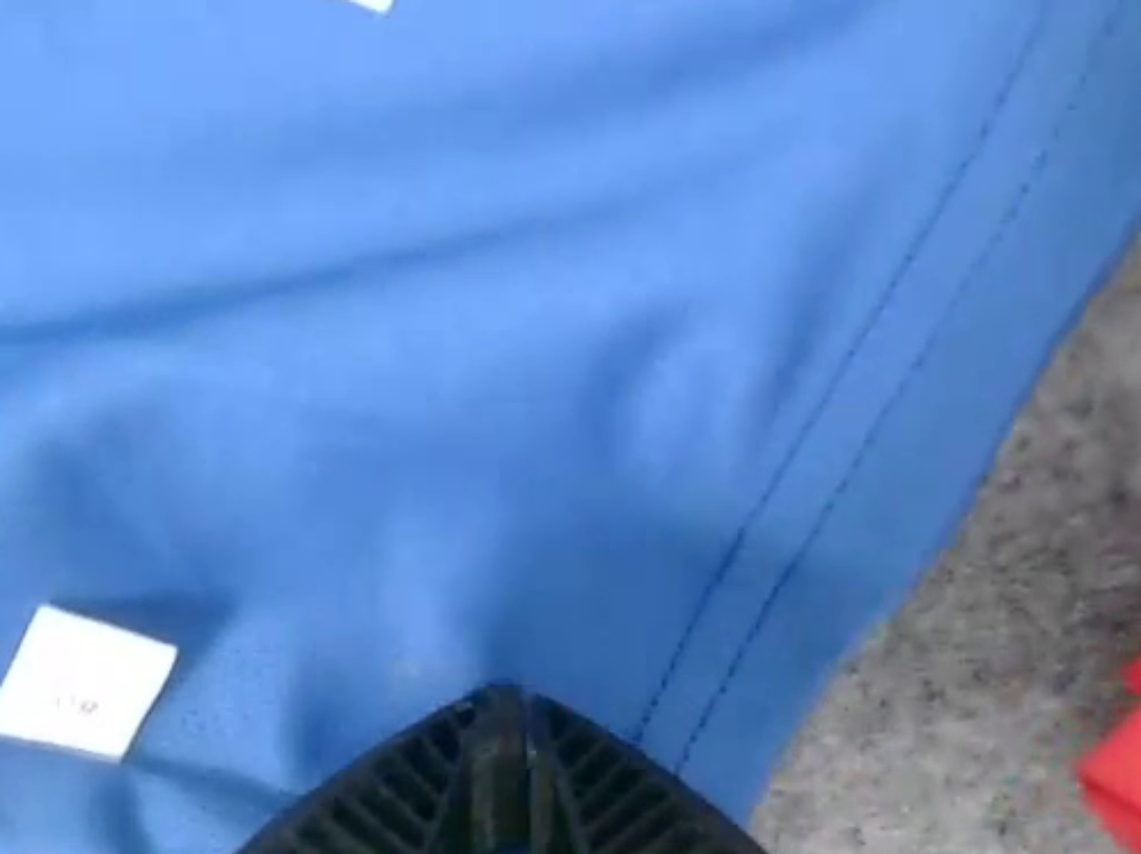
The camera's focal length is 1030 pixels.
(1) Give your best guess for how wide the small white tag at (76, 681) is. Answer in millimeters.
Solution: 16 millimeters
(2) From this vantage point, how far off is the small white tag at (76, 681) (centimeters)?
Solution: 12 centimeters
